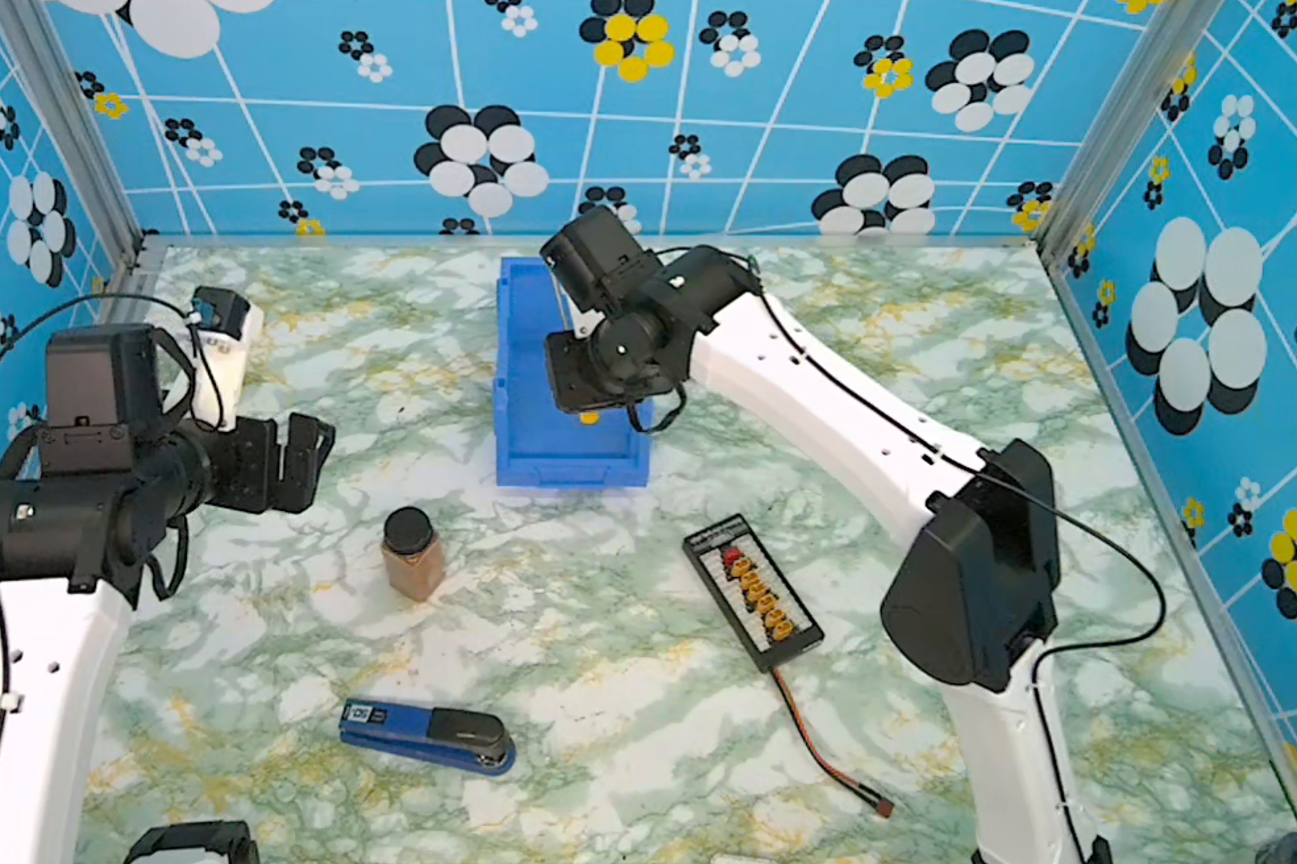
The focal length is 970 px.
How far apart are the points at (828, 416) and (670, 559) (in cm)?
42.5
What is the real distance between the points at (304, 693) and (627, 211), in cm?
68.3
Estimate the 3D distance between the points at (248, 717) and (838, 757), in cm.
51.8
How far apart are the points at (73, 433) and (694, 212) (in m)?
0.864
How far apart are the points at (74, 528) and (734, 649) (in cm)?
62.2
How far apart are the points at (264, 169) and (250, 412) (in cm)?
31.1
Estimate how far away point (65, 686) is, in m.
0.442
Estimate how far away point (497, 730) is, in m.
0.801
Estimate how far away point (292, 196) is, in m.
1.220
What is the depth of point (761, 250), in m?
1.216
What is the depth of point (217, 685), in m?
0.880
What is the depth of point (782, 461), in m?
1.026
